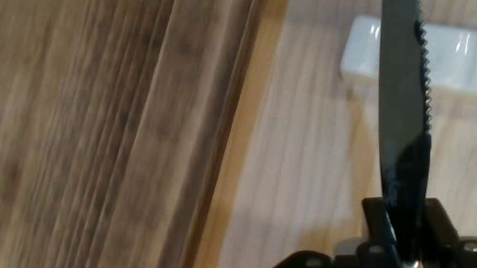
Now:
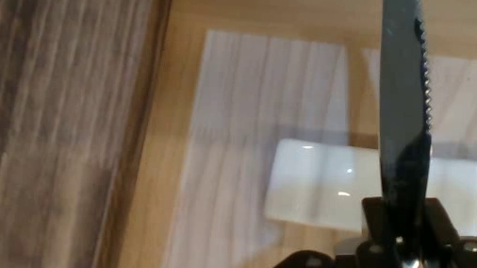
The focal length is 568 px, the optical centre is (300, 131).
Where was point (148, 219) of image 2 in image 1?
[250, 76]
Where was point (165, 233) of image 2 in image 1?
[262, 86]
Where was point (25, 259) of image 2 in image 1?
[192, 48]
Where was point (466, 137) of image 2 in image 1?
out of view
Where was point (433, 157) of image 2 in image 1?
[472, 33]
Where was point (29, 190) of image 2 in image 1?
[196, 5]
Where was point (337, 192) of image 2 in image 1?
hidden
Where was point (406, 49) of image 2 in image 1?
moved
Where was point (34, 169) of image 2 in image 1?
out of view
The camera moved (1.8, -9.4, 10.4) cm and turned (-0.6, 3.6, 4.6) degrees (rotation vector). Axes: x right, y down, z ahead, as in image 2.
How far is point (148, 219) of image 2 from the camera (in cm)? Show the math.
Same point in image 1: (250, 76)
Lens distortion: small
With the camera's turn undone = (250, 76) rotated by (0.6, -3.6, -4.6) degrees = (209, 75)
Shift in y = 75 − 219 = -144 px
Pixels from centre = 75 − 131 = -56 px
Depth = (focal length × move down − pixels from centre × move ahead) / shift = (568 × (-9.4) − (-56) × 10.4) / (-144) = (-5339.2 − (-582.4)) / (-144) = -4756.8 / (-144) = 33.0 cm
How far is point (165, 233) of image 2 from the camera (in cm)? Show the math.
Same point in image 1: (262, 86)
Lens distortion: small
With the camera's turn undone = (262, 86) rotated by (0.6, -3.6, -4.6) degrees = (222, 84)
Shift in y = 84 − 233 = -149 px
Pixels from centre = 84 − 131 = -47 px
Depth = (focal length × move down − pixels from centre × move ahead) / shift = (568 × (-9.4) − (-47) × 10.4) / (-149) = (-5339.2 − (-488.8)) / (-149) = -4850.4 / (-149) = 32.6 cm
